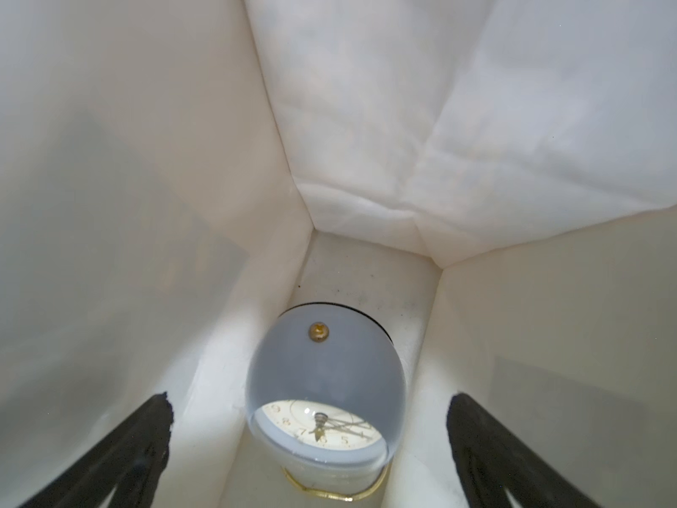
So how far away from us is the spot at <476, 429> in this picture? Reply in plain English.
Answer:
The estimated depth of the spot at <476, 429> from the camera is 8.5 centimetres.
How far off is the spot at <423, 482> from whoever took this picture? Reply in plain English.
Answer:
The estimated depth of the spot at <423, 482> from the camera is 17.3 centimetres.
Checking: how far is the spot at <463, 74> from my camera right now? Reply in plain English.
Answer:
Along the camera's viewing axis, the spot at <463, 74> is 7.6 centimetres out.
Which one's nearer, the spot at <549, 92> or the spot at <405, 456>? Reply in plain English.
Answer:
Looking at the spot at <549, 92> and the spot at <405, 456>, what sits nearer the lens is the spot at <549, 92>.
